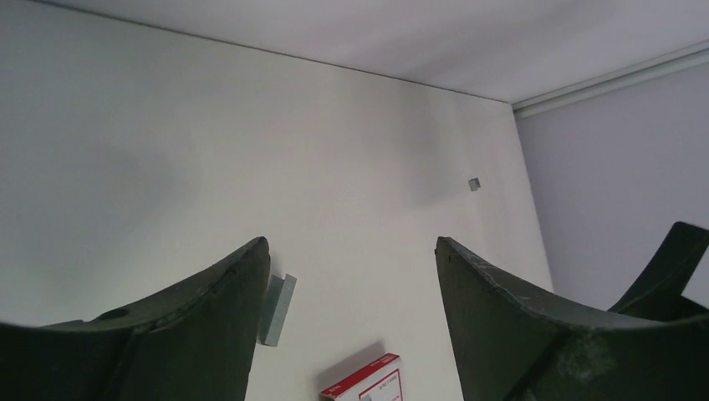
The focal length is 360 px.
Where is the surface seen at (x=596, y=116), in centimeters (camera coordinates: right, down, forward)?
(41.0, -15.0, 61.4)

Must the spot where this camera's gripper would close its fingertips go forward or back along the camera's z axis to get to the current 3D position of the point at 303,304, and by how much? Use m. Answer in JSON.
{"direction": "forward", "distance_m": 0.056}

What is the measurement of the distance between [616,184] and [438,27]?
1.768ft

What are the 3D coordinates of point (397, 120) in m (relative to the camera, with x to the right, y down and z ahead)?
(0.036, -0.074, 0.324)

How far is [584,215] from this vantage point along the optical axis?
649 millimetres

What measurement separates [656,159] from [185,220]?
703 mm

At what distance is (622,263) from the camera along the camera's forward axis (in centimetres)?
62.7

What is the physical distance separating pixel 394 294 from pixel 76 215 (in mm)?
205

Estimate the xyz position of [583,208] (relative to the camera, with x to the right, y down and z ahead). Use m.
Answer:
(0.408, 0.009, 0.648)

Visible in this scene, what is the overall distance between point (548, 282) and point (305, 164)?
587 millimetres

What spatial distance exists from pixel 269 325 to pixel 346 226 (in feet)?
0.29

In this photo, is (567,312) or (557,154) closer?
(567,312)

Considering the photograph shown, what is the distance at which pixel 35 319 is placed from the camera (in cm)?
11.8

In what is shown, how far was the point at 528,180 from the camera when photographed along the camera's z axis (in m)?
0.65

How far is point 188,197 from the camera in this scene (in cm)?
16.5

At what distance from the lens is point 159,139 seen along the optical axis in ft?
0.52

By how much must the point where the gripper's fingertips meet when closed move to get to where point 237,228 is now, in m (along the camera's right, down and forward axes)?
(-0.058, -0.005, 0.032)

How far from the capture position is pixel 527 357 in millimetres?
70

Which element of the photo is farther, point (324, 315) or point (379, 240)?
point (379, 240)

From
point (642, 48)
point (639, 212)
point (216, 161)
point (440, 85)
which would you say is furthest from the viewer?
point (639, 212)

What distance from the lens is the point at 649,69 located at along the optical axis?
0.55 meters

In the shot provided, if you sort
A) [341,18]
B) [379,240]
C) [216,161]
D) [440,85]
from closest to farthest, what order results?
[216,161] → [341,18] → [379,240] → [440,85]

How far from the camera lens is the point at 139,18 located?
160mm

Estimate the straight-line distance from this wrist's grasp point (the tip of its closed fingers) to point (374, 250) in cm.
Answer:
11.8

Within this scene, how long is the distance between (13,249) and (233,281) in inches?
3.08

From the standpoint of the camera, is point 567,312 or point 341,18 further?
point 341,18

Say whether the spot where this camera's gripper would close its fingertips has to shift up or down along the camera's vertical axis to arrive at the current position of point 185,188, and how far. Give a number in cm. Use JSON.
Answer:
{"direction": "up", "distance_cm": 2.4}
